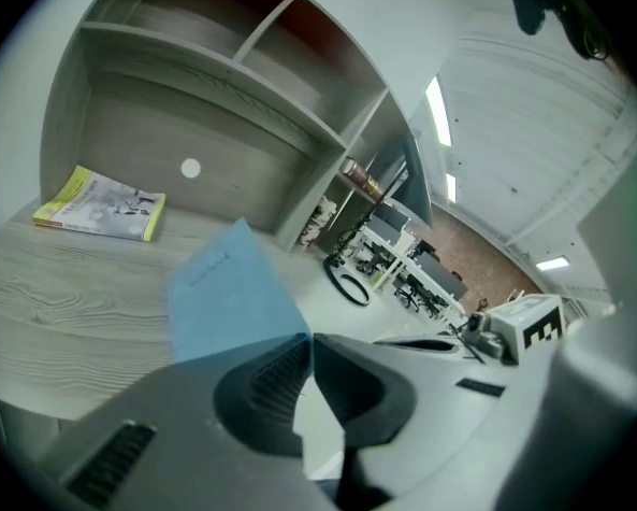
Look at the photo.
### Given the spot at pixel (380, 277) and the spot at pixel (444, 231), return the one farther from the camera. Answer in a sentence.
Ranking the spot at pixel (380, 277) and the spot at pixel (444, 231) by depth, the farther comes out as the spot at pixel (444, 231).

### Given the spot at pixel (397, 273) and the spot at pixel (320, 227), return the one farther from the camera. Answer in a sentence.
Ranking the spot at pixel (397, 273) and the spot at pixel (320, 227) by depth, the farther comes out as the spot at pixel (397, 273).

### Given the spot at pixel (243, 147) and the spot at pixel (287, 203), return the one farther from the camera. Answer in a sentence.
Ranking the spot at pixel (243, 147) and the spot at pixel (287, 203) by depth, the farther comes out as the spot at pixel (287, 203).

